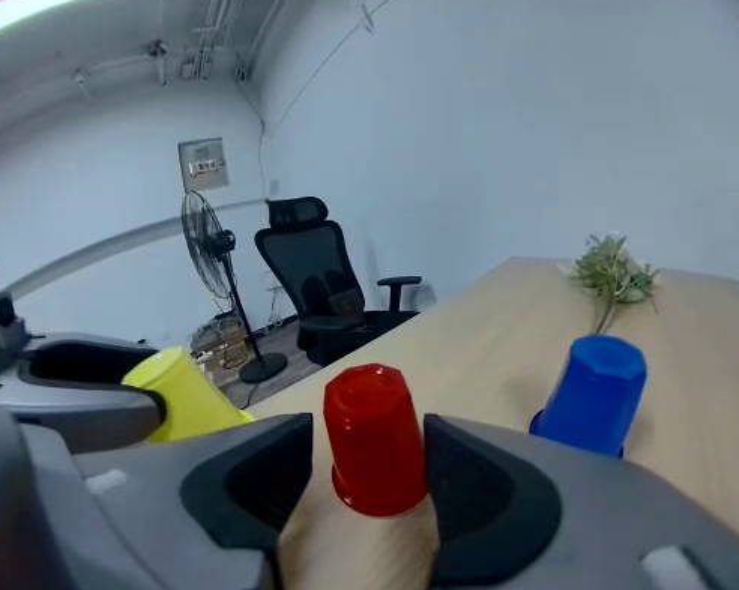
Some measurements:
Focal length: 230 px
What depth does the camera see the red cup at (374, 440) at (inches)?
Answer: 3.8
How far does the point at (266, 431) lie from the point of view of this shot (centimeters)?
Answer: 7.6
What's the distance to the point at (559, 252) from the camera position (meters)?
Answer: 0.652
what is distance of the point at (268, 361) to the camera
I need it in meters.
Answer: 1.823
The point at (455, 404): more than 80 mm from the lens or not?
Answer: Yes
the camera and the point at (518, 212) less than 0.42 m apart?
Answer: No
